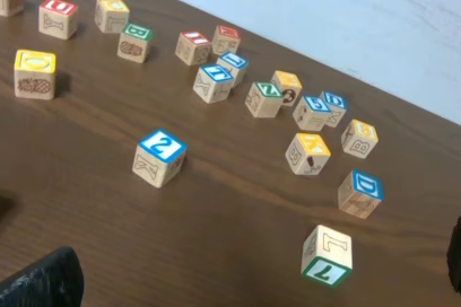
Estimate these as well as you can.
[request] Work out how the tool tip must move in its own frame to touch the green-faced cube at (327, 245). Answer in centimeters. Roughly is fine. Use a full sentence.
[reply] The TCP reaches the green-faced cube at (327, 245) after a tool-frame translation of 5 cm right, 12 cm down and 15 cm forward.
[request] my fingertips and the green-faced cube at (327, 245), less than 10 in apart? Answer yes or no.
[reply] Yes
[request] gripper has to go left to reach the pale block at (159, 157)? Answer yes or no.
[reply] Yes
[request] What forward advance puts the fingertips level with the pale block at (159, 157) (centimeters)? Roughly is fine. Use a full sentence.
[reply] The approach depth from the fingertips to the pale block at (159, 157) is about 18 cm.
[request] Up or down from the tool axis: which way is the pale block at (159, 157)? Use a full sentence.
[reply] In gripper coordinates, the vertical direction toward the pale block at (159, 157) is down.
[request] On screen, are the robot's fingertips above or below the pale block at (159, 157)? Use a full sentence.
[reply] In the image, the robot's fingertips are below the pale block at (159, 157).
